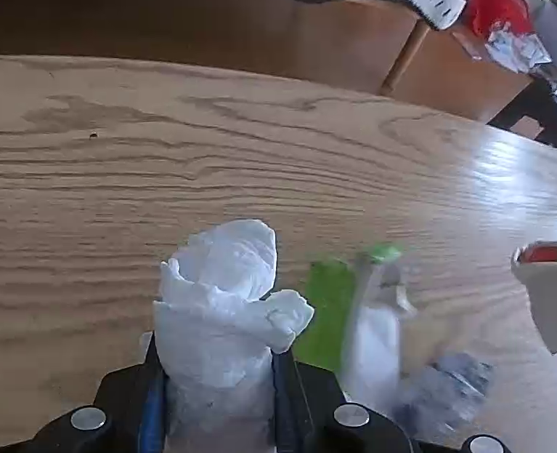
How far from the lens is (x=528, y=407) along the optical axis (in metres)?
0.25

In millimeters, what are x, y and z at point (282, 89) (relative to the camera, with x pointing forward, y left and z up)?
(312, -4, 98)

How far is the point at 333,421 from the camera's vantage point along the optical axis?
79mm

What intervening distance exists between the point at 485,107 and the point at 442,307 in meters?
1.54

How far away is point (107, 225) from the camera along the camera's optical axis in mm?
207

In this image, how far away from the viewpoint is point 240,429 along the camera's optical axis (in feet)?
0.32

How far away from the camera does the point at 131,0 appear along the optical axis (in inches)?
44.18

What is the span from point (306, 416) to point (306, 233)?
6.75 inches

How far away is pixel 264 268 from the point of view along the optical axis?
0.394 feet

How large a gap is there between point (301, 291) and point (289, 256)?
2.1 cm

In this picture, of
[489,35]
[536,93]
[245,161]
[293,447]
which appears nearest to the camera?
[293,447]

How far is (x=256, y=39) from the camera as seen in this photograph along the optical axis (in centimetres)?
123.6

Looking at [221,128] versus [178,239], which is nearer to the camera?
[178,239]

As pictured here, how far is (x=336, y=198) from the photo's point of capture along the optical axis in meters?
0.28

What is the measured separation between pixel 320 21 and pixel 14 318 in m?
1.46

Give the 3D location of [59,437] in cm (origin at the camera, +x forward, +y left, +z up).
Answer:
(6.6, 3.8, -3.8)

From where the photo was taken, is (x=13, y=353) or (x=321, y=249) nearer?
(x=13, y=353)

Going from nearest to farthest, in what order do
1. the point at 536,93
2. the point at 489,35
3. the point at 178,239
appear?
the point at 178,239, the point at 536,93, the point at 489,35

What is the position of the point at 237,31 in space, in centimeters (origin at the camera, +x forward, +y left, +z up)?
(122.1, 10.8, 57.0)

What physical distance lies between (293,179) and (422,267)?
0.324ft

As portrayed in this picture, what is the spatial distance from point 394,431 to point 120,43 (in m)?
1.17

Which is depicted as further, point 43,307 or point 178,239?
point 178,239

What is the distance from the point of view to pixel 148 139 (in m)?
0.24
